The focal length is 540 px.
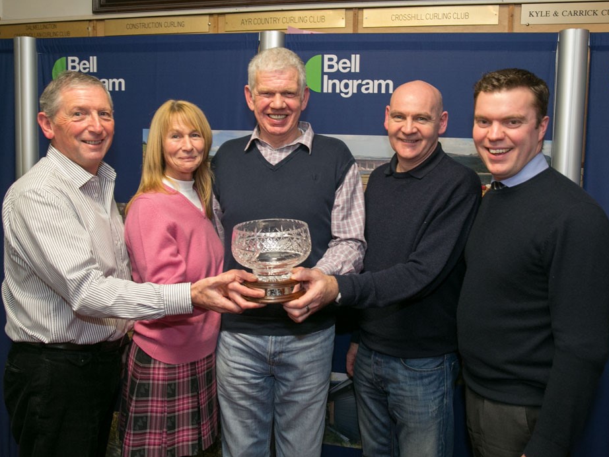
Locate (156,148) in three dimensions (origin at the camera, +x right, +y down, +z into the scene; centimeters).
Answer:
(-57, -31, 209)

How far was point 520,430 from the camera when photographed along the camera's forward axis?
1.60m

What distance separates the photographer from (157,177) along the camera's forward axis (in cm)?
209

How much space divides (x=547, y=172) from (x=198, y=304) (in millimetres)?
1200

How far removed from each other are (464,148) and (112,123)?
1.47 metres

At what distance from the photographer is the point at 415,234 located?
76.4 inches

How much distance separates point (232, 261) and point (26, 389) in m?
0.84

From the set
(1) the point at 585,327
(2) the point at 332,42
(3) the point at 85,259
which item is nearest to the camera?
(1) the point at 585,327

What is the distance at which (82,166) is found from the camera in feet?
6.53

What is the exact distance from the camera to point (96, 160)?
6.54 ft

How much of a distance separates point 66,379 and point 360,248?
3.76 ft

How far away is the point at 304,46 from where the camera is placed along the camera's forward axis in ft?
8.14

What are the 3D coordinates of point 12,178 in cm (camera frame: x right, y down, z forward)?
(-154, -26, 288)

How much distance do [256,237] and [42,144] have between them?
1.63m

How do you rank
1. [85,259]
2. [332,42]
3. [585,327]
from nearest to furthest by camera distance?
1. [585,327]
2. [85,259]
3. [332,42]

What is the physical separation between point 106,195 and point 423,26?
2189mm

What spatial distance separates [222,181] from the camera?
214 centimetres

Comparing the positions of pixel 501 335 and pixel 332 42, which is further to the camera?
pixel 332 42

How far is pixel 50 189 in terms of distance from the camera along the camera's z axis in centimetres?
183

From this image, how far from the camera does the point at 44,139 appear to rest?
2795 millimetres

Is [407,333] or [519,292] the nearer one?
[519,292]

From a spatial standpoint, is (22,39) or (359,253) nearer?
(359,253)

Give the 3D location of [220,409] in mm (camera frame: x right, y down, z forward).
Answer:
(-323, 699, 2090)
